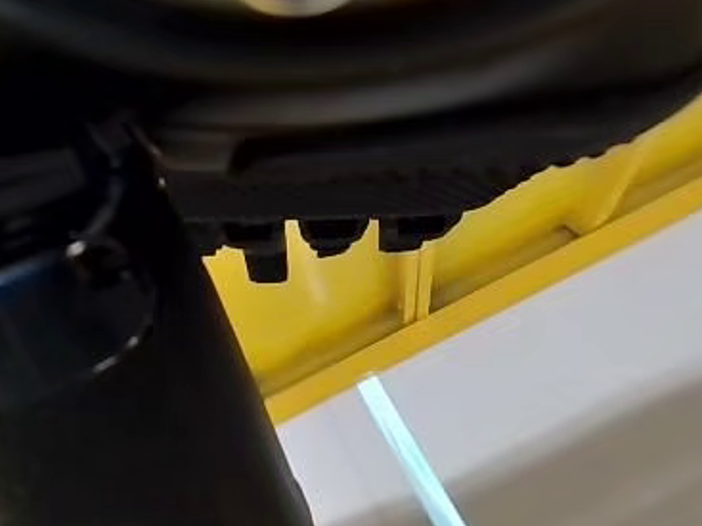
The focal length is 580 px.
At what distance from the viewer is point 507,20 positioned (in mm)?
56

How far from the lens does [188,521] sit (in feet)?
0.187

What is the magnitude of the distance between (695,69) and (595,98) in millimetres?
10

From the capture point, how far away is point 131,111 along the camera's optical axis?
0.054 metres

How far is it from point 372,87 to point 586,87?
0.021m

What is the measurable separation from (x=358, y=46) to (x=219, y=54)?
12 mm

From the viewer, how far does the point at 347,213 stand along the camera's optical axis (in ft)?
0.253

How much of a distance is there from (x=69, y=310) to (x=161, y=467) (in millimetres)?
18

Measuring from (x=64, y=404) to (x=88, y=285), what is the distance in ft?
0.038

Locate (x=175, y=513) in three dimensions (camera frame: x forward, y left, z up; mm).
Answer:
(56, 19, -26)

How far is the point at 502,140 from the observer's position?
0.063 metres

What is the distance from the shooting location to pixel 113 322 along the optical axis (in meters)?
0.053

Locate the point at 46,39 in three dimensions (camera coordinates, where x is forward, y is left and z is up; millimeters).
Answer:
(49, 26, 19)

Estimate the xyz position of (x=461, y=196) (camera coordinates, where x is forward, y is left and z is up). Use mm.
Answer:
(76, -13, 8)

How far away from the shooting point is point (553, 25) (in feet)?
0.186

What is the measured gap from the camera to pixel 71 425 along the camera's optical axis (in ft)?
0.168

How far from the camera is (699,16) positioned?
60 millimetres
